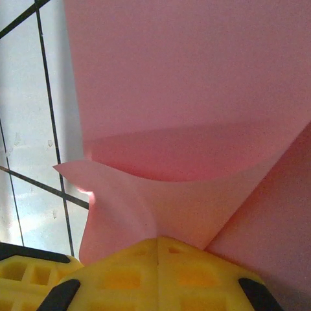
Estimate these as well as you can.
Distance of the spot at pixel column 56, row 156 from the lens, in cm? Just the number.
14.4
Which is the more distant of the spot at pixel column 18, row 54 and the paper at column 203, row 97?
spot at pixel column 18, row 54
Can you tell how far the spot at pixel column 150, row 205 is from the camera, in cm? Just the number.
9.1
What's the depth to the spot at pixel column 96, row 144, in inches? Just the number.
4.4
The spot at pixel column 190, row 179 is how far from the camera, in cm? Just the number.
7.8
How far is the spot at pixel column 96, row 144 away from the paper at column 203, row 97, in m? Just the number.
0.058
